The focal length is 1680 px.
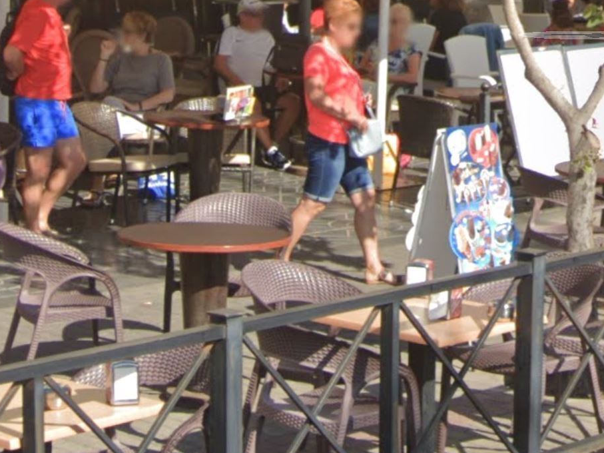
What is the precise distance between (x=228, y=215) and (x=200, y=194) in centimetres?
344

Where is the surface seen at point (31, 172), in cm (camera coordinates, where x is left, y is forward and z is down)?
(174, 1091, -34)

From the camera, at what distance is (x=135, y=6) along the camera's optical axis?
1899 centimetres

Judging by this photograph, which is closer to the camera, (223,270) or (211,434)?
(211,434)

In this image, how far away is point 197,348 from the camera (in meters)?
5.92

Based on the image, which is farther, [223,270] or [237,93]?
[237,93]

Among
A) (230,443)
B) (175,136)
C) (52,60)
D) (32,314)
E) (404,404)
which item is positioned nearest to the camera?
(230,443)

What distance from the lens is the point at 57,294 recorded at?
827 cm

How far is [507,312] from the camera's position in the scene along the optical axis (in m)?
6.86

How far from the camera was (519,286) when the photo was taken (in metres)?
6.05

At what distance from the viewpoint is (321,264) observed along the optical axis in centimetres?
1095

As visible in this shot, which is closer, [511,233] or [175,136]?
[511,233]

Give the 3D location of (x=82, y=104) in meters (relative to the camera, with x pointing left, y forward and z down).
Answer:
(1.53, 11.86, -0.85)

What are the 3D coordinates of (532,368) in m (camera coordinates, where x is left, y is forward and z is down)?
(-0.84, 6.12, 0.52)

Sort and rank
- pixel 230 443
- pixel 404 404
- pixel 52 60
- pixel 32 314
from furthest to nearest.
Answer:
pixel 52 60
pixel 32 314
pixel 404 404
pixel 230 443

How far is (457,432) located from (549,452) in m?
1.11

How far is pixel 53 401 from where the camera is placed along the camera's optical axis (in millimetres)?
5340

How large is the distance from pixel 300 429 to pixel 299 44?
29.6ft

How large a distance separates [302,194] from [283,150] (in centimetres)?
157

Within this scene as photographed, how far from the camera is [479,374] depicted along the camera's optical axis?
27.4ft

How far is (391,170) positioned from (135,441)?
6.82m

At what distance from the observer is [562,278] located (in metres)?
7.16

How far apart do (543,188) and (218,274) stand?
2.82m
